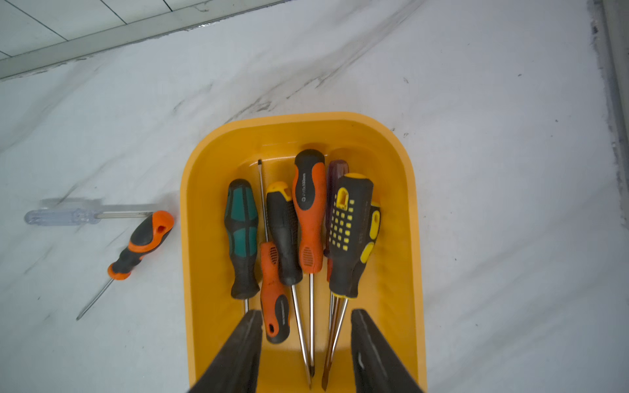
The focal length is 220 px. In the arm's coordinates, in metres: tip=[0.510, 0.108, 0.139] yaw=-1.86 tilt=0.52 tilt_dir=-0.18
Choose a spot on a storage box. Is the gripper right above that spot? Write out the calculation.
Storage box: at (194, 237)
Going straight down, the gripper lands at: (314, 265)
Error right in the image ≈ -0.090 m
Error up in the image ≈ 0.025 m
Image right, in the arm's axes = (cos(yaw), sin(yaw)) = (cos(-1.86), sin(-1.86)) = (-0.285, -0.958)
Image up, in the arm's axes = (-sin(yaw), cos(yaw)) = (0.958, -0.285)
Move = error right × image right + error up × image up = -0.090 × (-0.285, -0.958) + 0.025 × (0.958, -0.285) = (0.050, 0.079) m
Goal = tip + move = (0.510, 0.108) + (0.050, 0.079) = (0.560, 0.187) m
Distance to move = √(0.050² + 0.079²) = 0.093 m
Lined up (within 0.02 m)? 0.093 ≥ 0.02, so no
